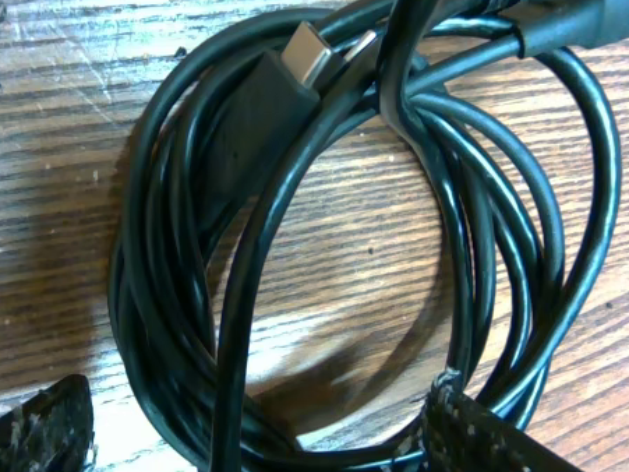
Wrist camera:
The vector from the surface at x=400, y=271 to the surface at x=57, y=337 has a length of 88 mm.
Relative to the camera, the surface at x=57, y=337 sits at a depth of 96 mm.
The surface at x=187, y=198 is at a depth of 94 mm.
